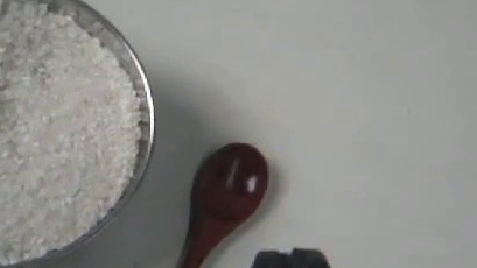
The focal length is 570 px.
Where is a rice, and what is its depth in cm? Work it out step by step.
Position in the image: (33, 108)
Opposite edges: (32, 0), (32, 258)
Size in the image = 258 - 0 = 258 px
Actual size ≈ 12.5 cm
Depth = focal length · actual size / size in the image = 570 · 12.5 / 258 = 27.6 cm
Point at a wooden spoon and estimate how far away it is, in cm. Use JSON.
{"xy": [230, 184], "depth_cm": 33.4}
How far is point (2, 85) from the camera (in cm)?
27.2
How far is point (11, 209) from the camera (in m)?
0.247
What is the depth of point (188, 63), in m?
0.368
